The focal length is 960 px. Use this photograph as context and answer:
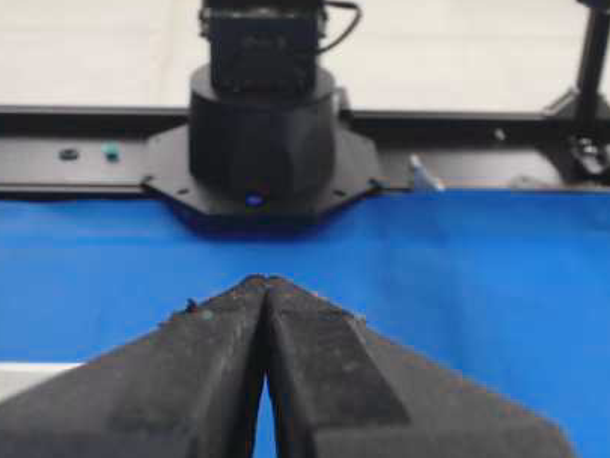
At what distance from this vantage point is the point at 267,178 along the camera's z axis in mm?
746

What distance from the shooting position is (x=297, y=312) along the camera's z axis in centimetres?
13.7

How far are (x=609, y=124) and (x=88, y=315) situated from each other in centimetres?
53.0

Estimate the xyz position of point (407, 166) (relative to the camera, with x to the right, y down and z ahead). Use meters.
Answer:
(0.091, -0.055, 0.859)

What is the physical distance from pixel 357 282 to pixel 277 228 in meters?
0.085

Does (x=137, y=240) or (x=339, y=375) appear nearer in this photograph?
(x=339, y=375)

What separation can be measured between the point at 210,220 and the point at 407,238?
15.5 cm

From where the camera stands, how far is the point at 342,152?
32.65 inches

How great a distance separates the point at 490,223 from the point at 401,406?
699mm

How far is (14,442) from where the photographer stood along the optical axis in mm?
88

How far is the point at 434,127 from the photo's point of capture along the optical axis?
3.025 feet

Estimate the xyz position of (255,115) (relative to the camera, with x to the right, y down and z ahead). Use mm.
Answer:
(-37, -85, 720)

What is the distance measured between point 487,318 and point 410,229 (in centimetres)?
12.5

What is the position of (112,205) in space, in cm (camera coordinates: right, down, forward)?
(-15.7, -1.9, 77.4)

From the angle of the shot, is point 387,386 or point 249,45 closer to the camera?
point 387,386

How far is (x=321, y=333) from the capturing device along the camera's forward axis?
0.126 metres

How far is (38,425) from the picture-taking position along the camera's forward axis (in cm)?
9.1

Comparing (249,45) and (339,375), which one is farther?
(249,45)

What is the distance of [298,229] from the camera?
74.9 cm

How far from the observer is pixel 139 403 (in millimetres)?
99

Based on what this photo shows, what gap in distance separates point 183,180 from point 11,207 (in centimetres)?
14.1
